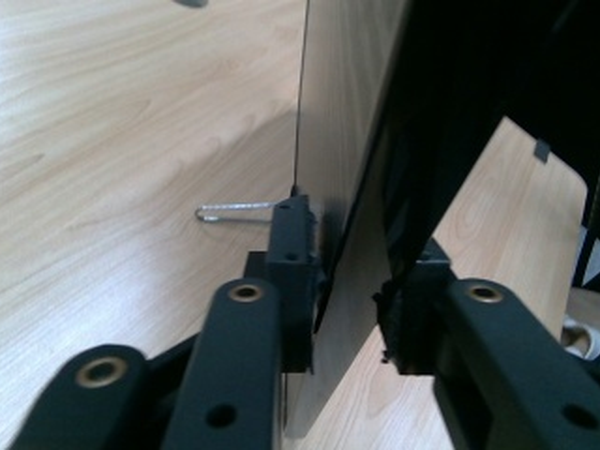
<question>Estimate the camera's range to the spot at pixel (x=507, y=220). Tell me briefly.</question>
<answer>Depth: 44.0 cm.</answer>
<question>Seen from the camera, which is farther off, the spot at pixel (x=107, y=113) or the spot at pixel (x=6, y=188)? Answer in a sentence.</question>
<answer>The spot at pixel (x=107, y=113), it's more distant.</answer>
<question>Guess how far the spot at pixel (x=398, y=398) is from the lens. Answer in a sentence.</question>
<answer>The depth is 28.0 cm.</answer>
<question>If I'm looking through this camera, how far away is the spot at pixel (x=59, y=182)? Tell me briefly.</question>
<answer>Close to 26.9 cm.</answer>
<question>Find the distance between the spot at pixel (x=518, y=349) and the camera. Tell me briefly.</question>
<answer>Somewhere near 6.1 cm.</answer>
